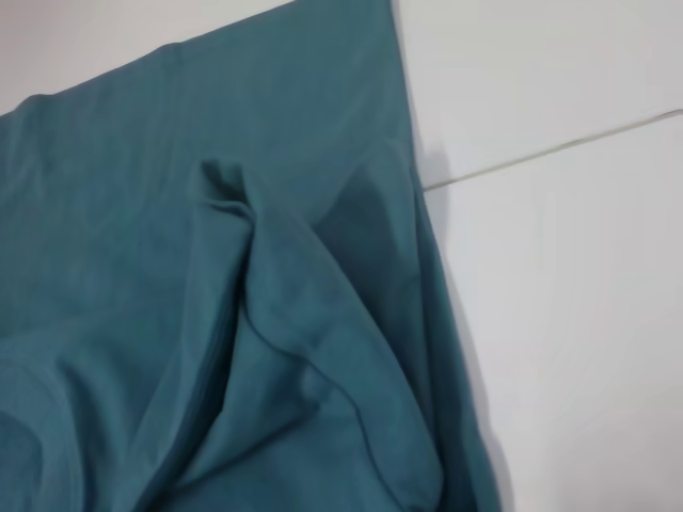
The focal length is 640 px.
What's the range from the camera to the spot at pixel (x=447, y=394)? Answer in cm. 25.5
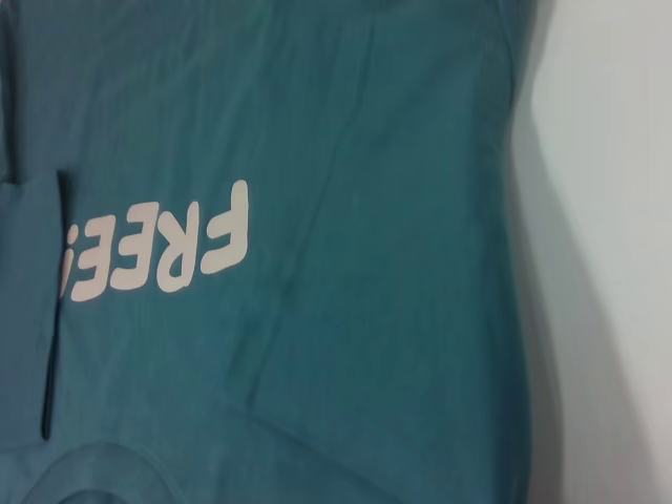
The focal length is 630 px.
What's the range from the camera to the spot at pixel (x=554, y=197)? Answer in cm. 23.4
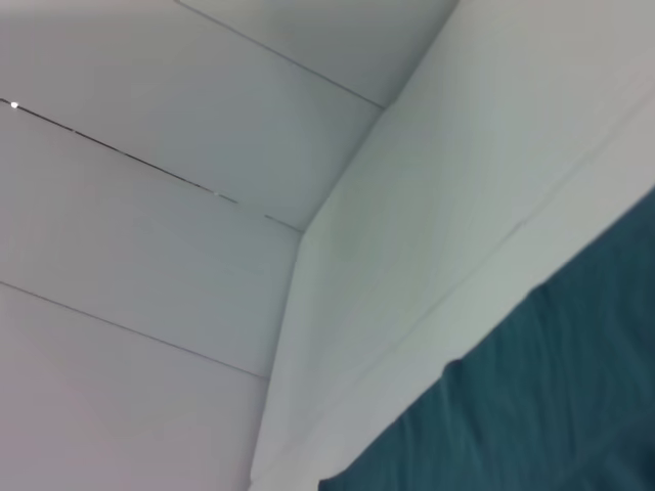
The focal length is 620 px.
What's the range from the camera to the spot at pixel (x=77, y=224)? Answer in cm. 122.0
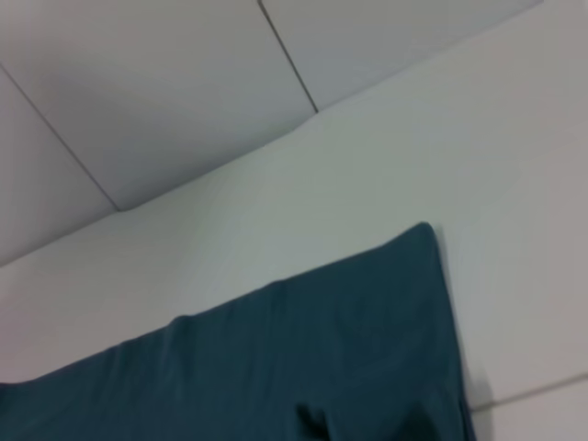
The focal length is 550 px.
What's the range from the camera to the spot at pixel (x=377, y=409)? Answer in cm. 37.6
